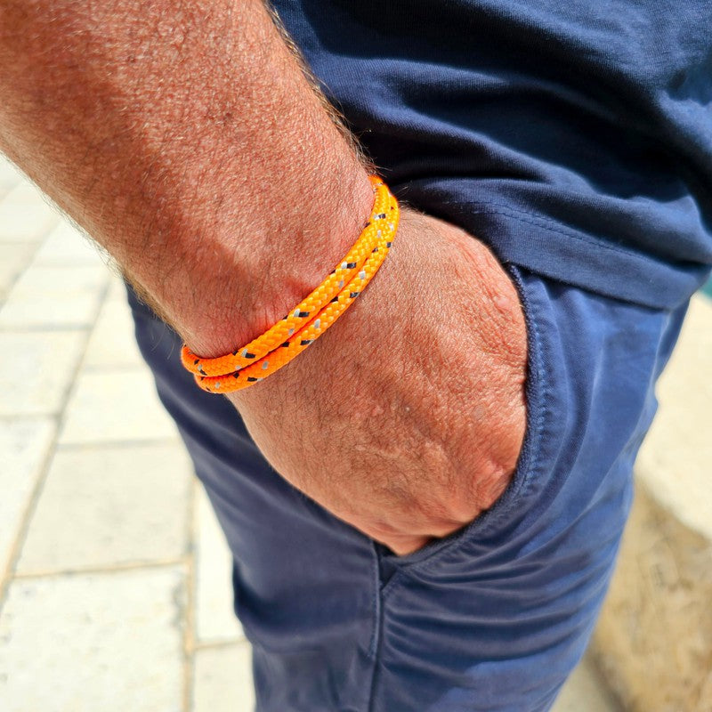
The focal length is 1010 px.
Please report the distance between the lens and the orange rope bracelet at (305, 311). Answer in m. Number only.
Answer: 0.272
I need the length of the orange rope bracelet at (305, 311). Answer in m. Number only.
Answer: 0.070
